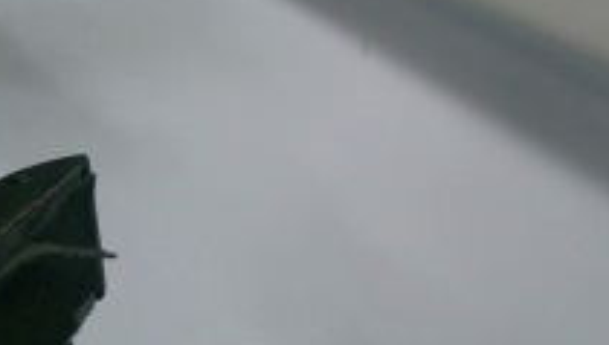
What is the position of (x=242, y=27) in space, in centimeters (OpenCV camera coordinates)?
(-2.9, -7.0, 30.2)

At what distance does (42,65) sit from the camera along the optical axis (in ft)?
1.015

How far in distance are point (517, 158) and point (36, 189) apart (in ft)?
0.597

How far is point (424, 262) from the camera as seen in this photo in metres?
0.207

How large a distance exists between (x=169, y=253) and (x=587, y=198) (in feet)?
0.480

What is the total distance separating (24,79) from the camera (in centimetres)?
30.5

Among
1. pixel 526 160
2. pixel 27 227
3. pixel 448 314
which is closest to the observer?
pixel 27 227

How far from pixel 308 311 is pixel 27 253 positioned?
0.140m

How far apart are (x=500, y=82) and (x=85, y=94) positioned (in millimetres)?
183

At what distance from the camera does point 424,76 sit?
0.259m

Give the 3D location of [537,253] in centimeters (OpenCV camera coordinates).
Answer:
(7.6, 2.6, 20.0)

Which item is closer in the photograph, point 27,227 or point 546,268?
point 27,227

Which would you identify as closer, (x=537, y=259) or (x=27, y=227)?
(x=27, y=227)

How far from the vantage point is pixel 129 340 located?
0.210 m

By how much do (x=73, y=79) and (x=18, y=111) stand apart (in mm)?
28

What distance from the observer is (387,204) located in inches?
8.80

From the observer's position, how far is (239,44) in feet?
0.965

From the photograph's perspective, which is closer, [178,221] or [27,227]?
[27,227]

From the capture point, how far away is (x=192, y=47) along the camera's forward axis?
299mm

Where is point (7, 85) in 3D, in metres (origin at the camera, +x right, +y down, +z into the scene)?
(-0.140, -0.041, 0.304)

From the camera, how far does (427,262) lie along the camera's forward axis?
206mm

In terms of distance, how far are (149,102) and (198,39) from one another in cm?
4.4

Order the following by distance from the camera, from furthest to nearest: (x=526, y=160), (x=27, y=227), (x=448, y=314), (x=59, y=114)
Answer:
(x=59, y=114)
(x=526, y=160)
(x=448, y=314)
(x=27, y=227)
